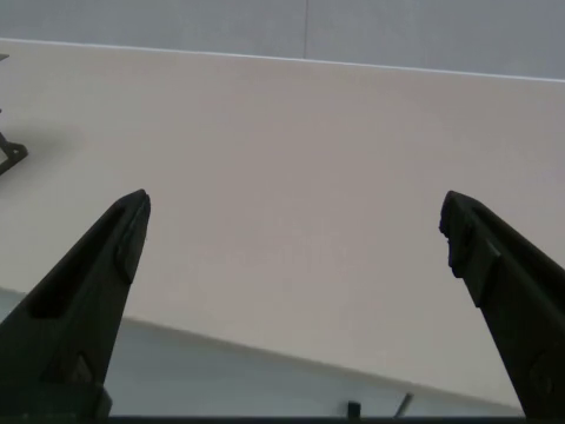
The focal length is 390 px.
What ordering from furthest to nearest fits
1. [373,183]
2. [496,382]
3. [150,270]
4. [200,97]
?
[200,97], [373,183], [150,270], [496,382]

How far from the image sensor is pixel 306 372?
0.30 m

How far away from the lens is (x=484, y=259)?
10.0 cm

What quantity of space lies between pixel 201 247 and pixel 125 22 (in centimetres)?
62.3

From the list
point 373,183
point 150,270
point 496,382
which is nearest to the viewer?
point 496,382

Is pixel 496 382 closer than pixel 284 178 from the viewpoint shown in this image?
Yes

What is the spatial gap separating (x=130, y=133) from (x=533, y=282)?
528mm

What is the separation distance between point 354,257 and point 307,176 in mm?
128

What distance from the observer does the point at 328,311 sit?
32.6 cm

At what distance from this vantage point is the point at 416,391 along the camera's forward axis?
0.940 ft

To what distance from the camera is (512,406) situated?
0.27 metres

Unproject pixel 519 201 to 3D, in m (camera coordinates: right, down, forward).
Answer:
(0.261, -0.011, 0.426)

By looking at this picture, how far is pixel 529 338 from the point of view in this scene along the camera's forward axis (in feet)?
0.27

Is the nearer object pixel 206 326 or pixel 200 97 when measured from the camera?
pixel 206 326

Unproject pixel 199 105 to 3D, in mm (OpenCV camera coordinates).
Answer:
(-127, -162, 578)

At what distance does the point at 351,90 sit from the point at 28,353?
0.60m

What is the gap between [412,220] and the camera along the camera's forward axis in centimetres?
40.3

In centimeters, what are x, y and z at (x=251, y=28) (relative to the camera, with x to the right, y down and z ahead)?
(-6.0, -34.7, 72.0)

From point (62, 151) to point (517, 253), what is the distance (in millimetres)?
539

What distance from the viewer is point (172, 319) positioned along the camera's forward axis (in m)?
0.32

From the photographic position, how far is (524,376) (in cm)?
8.5

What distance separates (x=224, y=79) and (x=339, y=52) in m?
0.23

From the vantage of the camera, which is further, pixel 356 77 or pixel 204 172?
pixel 356 77
